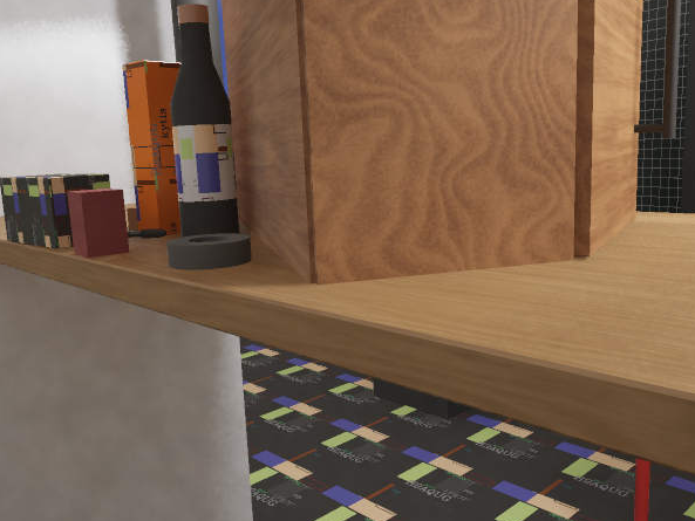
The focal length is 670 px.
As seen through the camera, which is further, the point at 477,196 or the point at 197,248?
the point at 197,248

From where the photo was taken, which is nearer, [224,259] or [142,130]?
[224,259]

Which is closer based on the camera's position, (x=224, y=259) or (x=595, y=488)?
(x=224, y=259)

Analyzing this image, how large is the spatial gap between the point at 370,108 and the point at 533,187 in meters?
0.13

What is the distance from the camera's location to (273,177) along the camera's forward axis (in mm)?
556

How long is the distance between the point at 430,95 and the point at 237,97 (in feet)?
1.24

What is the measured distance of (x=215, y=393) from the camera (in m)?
1.40

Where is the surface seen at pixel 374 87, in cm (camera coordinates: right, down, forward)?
(1.7, -11.0, 42.7)

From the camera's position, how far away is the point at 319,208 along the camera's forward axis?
43.0cm

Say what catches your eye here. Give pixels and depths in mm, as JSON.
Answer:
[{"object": "block", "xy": [97, 223], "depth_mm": 599}, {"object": "box", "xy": [43, 206], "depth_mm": 669}, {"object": "bottle", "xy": [202, 134], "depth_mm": 660}]

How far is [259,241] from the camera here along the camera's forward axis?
654mm

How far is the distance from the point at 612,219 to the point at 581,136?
0.377 feet

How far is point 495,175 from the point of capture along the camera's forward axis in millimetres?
459

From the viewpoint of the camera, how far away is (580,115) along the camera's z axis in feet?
1.55

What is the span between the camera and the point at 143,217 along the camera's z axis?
74.8 cm

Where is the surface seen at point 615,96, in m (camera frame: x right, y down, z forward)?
(0.217, -0.133, 0.543)

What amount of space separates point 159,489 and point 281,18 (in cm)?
112.3

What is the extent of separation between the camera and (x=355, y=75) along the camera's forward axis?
42.3 cm
